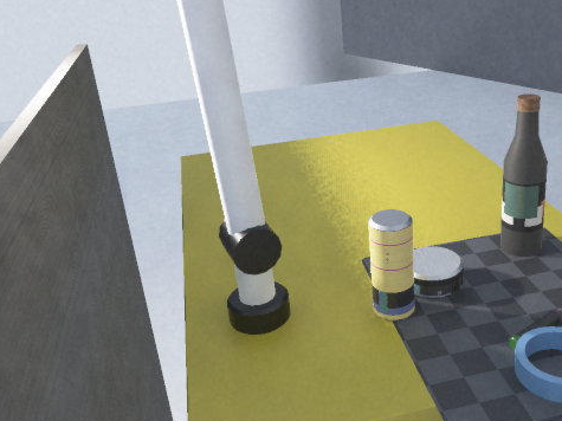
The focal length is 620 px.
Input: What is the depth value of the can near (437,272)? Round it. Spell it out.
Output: seventy-nine centimetres
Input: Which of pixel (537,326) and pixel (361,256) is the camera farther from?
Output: pixel (361,256)
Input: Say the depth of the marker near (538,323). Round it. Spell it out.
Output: seventy centimetres
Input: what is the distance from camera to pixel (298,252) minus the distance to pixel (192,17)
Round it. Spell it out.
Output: thirty-three centimetres
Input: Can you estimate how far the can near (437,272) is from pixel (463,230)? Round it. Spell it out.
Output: nineteen centimetres
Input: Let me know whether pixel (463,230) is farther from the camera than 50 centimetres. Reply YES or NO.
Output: YES
